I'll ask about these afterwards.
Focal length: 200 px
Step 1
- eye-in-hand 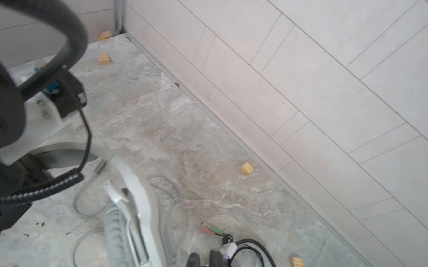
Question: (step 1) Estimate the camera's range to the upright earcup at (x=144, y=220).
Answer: About 17.7 cm from the camera.

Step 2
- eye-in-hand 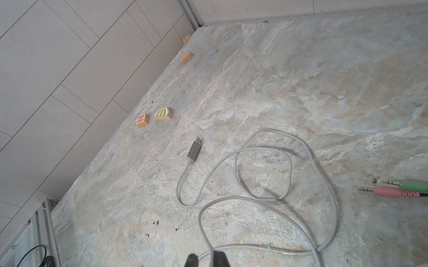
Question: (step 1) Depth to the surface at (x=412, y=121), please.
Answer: It's 42.2 cm away.

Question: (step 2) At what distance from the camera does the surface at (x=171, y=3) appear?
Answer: That's 67.5 cm.

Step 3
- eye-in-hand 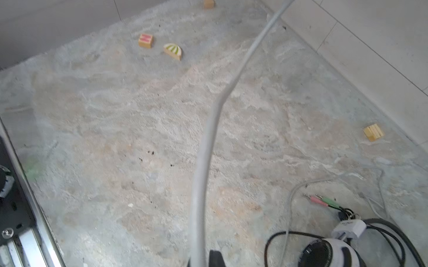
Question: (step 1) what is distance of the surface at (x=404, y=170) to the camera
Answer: Roughly 46.7 cm from the viewpoint.

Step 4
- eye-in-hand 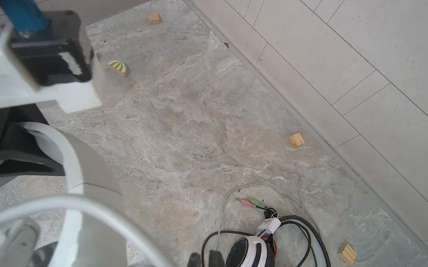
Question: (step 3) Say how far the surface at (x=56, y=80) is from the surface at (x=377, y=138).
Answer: Around 73.9 cm.

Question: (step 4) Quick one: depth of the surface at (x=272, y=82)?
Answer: 62.4 cm.

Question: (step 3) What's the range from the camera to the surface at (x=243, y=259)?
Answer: It's about 33.7 cm away.

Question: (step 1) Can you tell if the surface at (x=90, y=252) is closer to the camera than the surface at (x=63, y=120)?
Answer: No

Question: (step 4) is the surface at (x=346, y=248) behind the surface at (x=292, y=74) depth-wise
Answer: No

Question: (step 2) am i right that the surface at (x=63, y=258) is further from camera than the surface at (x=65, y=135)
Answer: No

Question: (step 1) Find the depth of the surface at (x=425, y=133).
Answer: The surface at (x=425, y=133) sits about 41.9 cm away.

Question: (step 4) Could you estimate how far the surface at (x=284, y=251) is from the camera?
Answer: Roughly 43.2 cm.

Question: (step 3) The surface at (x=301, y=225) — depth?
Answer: I'd estimate 37.5 cm.

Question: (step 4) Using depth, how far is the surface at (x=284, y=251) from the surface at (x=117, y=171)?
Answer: I'd say 40.7 cm.

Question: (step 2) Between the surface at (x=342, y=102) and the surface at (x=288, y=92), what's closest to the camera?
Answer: Should be the surface at (x=342, y=102).

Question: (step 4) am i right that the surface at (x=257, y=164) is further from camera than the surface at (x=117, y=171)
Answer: Yes

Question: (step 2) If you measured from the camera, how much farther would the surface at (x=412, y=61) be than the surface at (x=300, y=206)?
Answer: Just about 4.0 cm.

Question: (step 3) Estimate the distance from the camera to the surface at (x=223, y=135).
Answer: Approximately 43.6 cm.

